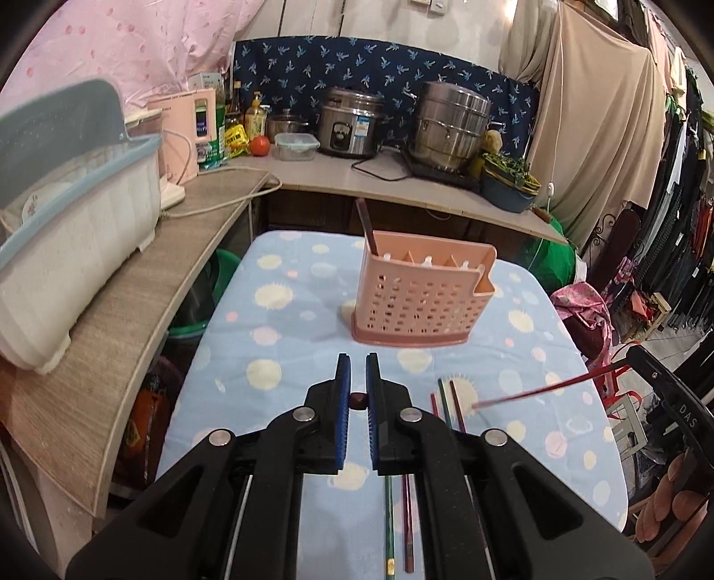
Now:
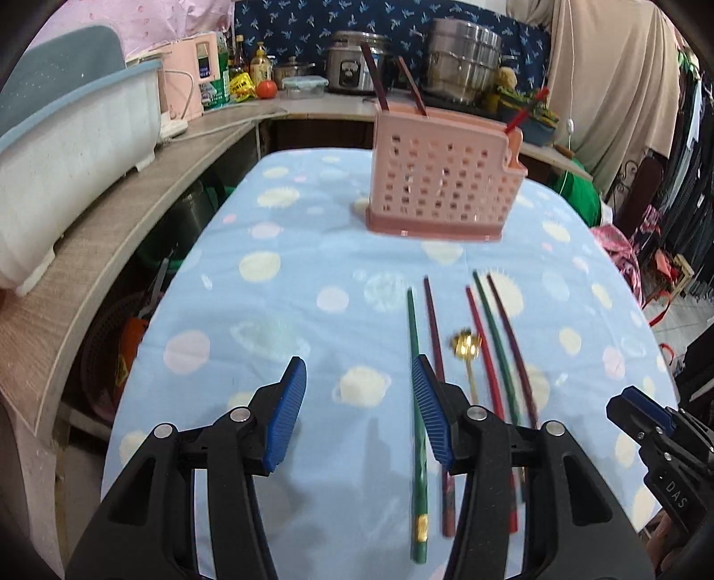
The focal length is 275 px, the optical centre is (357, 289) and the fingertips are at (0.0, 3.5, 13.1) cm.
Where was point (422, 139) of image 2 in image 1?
[404, 279]
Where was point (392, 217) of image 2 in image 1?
[375, 332]
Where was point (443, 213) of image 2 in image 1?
[418, 329]
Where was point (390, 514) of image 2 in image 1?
[368, 558]
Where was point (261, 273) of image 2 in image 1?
[266, 382]
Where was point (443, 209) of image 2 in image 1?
[418, 326]
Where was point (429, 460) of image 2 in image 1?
[394, 525]
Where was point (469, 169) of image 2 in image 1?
[443, 298]
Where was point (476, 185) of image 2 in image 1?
[448, 308]
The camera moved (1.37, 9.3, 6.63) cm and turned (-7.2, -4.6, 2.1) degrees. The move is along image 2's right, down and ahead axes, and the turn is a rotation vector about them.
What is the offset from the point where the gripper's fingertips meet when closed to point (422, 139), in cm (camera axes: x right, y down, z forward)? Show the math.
In image 1: (404, 279)
Lens distortion: too large to triangulate
Estimated depth ≈ 23.3 cm
Right of the camera ≈ 6.3 cm
Down from the camera ≈ -14.6 cm
From the fingertips = (right, down, depth) - fingertips = (6.3, -14.6, 23.3) - (0.0, 3.5, 13.1) = (6.3, -18.1, 10.2) cm
Between the fingers? no
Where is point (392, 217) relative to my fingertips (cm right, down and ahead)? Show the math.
In image 1: (375, 332)
Lens distortion: small
Corrected for the turn = (375, 332) rotated by (7.2, 4.6, -2.1) degrees = (398, 296)
Shift in y = 296 - 217 = 79 px
Pixels from centre = 296 - 289 = 7 px
Depth = (focal length * move down - pixels from centre * move ahead) / shift = (275 * 9.3 - 7 * 6.63) / 79 = (2557.5 - 46.41) / 79 = 2511.09 / 79 = 31.8 cm
Right of the camera ≈ 4.2 cm
Down from the camera ≈ -8.6 cm
From the fingertips = (right, down, depth) - fingertips = (4.2, -8.6, 31.8) - (0.0, 3.5, 13.1) = (4.2, -12.1, 18.7) cm
Between the fingers? no
